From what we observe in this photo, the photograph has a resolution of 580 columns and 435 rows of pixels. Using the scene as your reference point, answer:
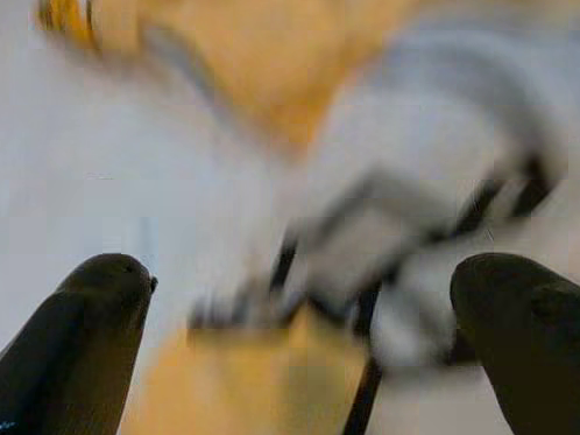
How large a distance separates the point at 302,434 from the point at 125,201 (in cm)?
16.4

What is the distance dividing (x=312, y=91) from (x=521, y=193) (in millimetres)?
103

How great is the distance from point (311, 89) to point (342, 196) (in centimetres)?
6.8

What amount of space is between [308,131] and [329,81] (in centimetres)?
2.2

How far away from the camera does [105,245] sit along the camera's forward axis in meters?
0.23

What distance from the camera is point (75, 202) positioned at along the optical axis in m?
0.26

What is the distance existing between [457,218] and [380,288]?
2.8 cm

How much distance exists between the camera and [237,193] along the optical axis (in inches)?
8.70

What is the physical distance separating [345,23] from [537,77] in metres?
0.10

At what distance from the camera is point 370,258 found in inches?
5.56

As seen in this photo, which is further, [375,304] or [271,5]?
[271,5]

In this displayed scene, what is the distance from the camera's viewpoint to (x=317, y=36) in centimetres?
21.8

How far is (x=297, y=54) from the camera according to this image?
0.22m

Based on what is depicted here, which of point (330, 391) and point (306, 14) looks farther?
point (306, 14)

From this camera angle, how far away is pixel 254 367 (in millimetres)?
150

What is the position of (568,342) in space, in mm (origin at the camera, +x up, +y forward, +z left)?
(-18, 69, -39)

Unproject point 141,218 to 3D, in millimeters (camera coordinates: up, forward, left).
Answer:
(-1, 236, 75)

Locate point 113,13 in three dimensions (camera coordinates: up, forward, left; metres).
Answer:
(0.133, 0.311, 0.116)

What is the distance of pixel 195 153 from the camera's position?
25.4 cm

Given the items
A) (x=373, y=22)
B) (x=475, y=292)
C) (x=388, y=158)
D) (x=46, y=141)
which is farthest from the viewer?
(x=46, y=141)

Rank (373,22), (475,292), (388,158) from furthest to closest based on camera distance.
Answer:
(373,22)
(388,158)
(475,292)

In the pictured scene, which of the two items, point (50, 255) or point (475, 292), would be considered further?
point (50, 255)

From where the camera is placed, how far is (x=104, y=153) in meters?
0.29
